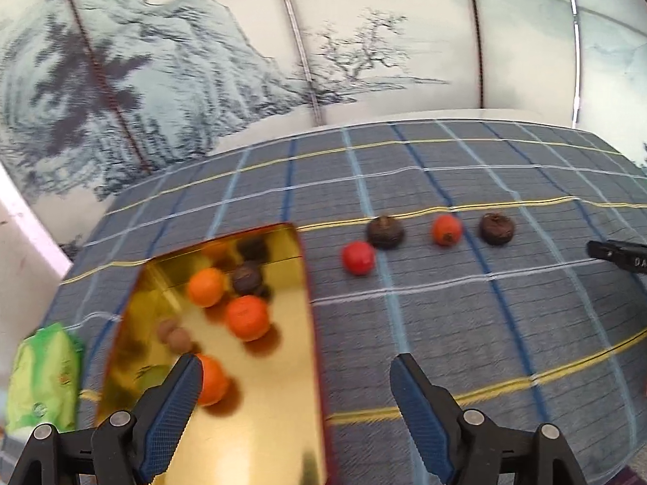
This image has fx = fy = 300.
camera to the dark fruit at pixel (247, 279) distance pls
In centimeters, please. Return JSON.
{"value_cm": 28.0}
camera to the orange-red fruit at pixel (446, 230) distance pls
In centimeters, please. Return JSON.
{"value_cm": 26.3}
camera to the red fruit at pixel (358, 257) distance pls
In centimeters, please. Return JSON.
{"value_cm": 26.6}
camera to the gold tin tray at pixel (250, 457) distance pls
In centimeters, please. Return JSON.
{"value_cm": 18.7}
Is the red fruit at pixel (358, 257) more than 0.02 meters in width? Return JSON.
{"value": true}
